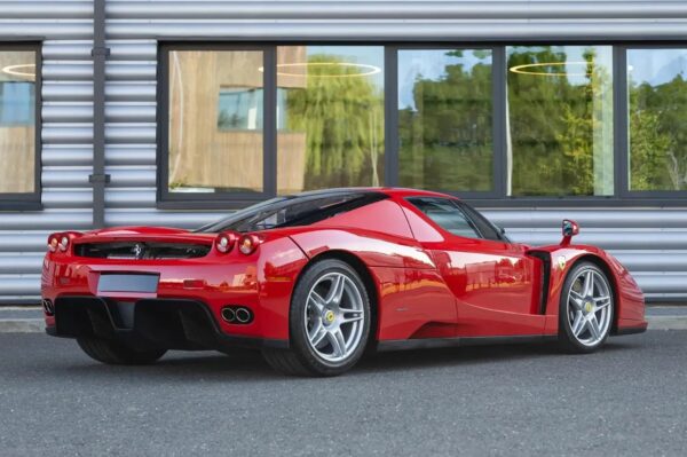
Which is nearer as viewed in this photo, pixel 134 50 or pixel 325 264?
pixel 325 264

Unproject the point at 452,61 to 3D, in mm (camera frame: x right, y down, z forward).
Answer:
(1089, -1665, 13086)

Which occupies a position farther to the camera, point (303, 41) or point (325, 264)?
point (303, 41)

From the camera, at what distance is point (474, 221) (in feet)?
26.9

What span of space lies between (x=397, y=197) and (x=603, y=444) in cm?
316

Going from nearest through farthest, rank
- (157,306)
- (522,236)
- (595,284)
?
(157,306)
(595,284)
(522,236)

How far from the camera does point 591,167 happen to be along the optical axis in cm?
1318

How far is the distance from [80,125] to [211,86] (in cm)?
134

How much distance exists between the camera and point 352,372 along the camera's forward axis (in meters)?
7.32

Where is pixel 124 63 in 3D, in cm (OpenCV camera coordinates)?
(-213, -160, 1275)

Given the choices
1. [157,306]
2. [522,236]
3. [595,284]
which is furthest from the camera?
[522,236]

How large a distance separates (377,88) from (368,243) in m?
6.09

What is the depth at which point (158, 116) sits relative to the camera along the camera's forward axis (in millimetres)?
12820

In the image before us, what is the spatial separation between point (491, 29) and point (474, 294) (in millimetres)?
5701

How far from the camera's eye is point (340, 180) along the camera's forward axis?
13.1m

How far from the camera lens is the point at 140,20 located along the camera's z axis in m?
12.8

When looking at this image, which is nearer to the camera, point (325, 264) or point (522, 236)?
point (325, 264)

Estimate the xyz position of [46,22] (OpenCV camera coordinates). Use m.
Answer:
(-2.88, -2.00, 12.74)

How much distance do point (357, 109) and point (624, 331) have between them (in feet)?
16.4

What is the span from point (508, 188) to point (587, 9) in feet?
6.30

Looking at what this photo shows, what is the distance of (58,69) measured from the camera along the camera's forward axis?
501 inches

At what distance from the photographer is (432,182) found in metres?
13.0

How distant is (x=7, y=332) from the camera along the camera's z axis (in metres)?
10.8
